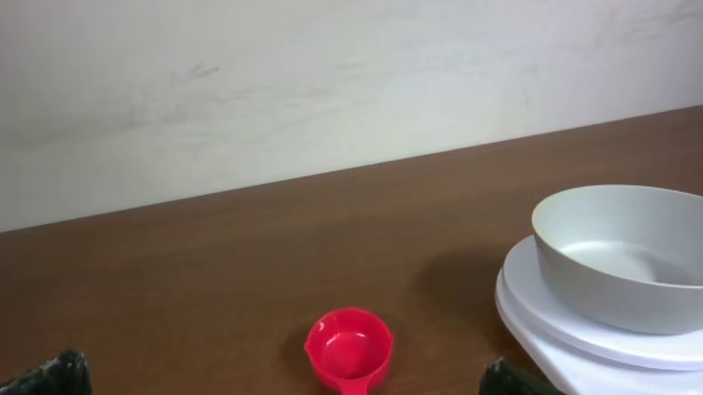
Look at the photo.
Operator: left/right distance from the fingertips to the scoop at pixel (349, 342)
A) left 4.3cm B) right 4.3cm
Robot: B)
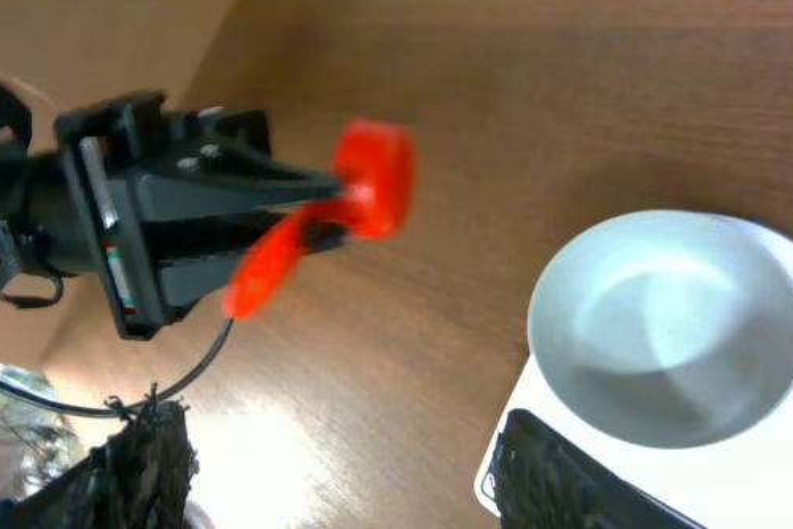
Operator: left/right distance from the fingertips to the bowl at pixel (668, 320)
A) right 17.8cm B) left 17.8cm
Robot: A)
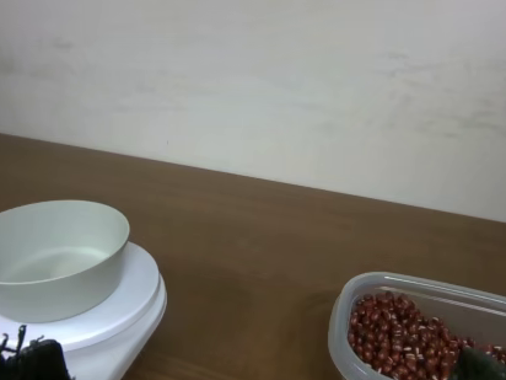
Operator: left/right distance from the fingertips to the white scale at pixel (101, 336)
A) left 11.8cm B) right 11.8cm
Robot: A)
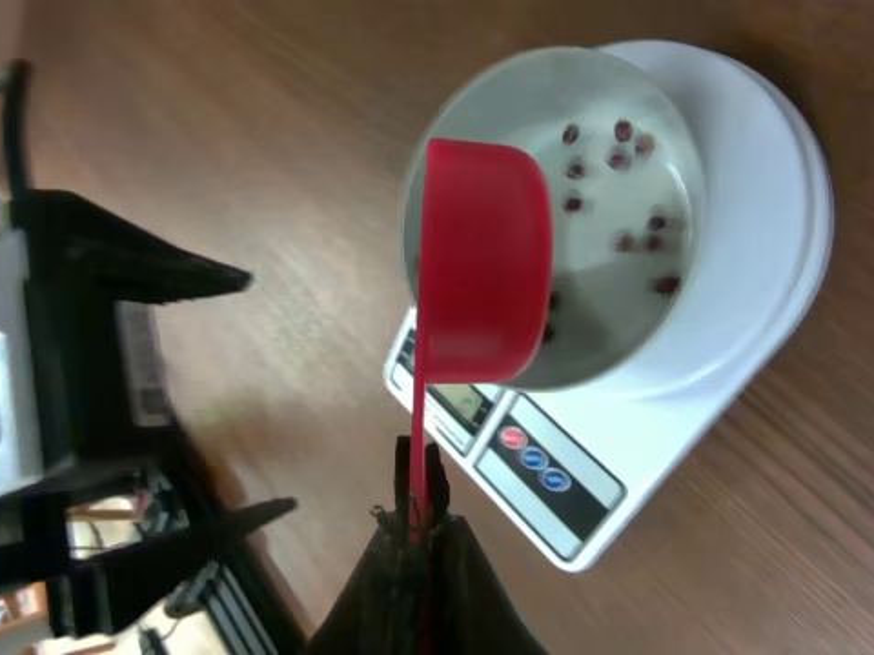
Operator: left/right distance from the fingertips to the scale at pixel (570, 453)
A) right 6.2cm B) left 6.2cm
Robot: A)
